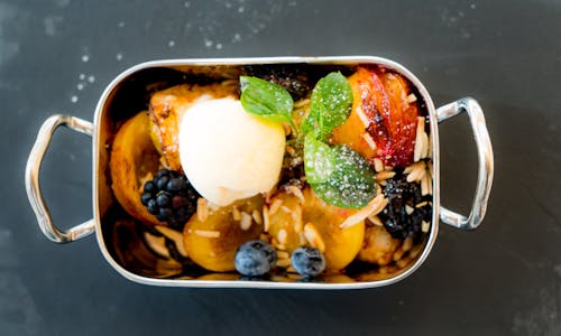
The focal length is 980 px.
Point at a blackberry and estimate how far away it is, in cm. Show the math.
Location: (284, 77)
Opposite edges: (245, 66), (312, 85)
Apparent size = √((312 - 245)² + (85 - 66)²) = 70 px
Physical size ≈ 3.0 cm
Depth = focal length · physical size / apparent size = 980 · 3.0 / 70 = 42.0 cm
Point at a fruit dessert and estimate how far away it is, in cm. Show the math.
Location: (275, 177)
Opposite edges: (113, 188), (430, 166)
Apparent size = √((430 - 113)² + (188 - 166)²) = 318 px
Physical size ≈ 13.5 cm
Depth = focal length · physical size / apparent size = 980 · 13.5 / 318 = 41.6 cm
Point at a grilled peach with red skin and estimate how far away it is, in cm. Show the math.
Location: (379, 118)
Opposite edges: (371, 68), (387, 165)
Apparent size = √((387 - 371)² + (165 - 68)²) = 98 px
Physical size ≈ 4.1 cm
Depth = focal length · physical size / apparent size = 980 · 4.1 / 98 = 41.0 cm
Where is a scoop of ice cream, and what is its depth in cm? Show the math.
Location: (229, 151)
Opposite edges: (182, 120), (276, 182)
Apparent size = √((276 - 182)² + (182 - 120)²) = 113 px
Physical size ≈ 4.6 cm
Depth = focal length · physical size / apparent size = 980 · 4.6 / 113 = 39.9 cm
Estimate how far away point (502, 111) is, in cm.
45.0
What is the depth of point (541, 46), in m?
0.453
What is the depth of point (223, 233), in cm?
42.7
